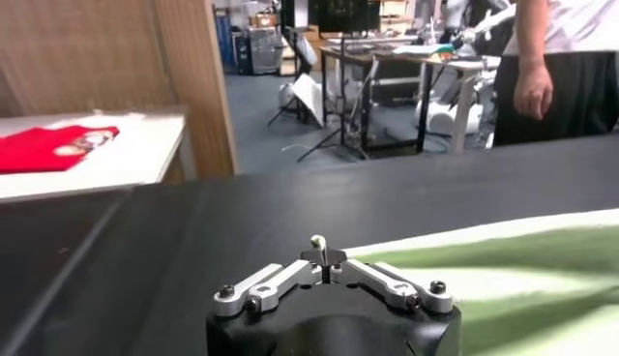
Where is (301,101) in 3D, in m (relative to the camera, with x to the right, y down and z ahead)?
(-0.095, -0.796, 3.255)

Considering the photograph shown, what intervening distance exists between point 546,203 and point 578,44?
0.69 m

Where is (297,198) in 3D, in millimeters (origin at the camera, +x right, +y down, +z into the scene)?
(-20, 30, 483)

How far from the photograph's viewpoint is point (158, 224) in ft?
1.43

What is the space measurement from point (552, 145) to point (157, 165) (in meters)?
0.80

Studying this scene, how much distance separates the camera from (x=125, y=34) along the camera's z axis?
3.672ft

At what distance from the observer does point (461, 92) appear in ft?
5.39

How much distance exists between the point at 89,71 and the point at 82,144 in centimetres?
62.2

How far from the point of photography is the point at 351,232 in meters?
0.41

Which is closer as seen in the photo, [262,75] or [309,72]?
[309,72]

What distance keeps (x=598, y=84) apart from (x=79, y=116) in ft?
4.90

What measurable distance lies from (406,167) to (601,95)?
2.456 feet

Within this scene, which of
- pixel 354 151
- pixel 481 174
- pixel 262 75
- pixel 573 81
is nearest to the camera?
pixel 481 174

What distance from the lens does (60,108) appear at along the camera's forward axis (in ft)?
3.69

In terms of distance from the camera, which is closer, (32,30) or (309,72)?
(32,30)

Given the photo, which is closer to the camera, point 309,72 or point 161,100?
point 161,100

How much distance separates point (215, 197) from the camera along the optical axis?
0.49 metres

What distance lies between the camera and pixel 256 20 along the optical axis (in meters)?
5.92

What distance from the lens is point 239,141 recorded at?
10.009 ft

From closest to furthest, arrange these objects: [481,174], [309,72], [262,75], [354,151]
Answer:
[481,174]
[354,151]
[309,72]
[262,75]

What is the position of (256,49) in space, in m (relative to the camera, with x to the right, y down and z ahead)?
(-1.012, -2.429, 5.971)

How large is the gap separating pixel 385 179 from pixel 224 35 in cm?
747.4

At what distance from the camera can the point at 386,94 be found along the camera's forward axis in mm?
3997
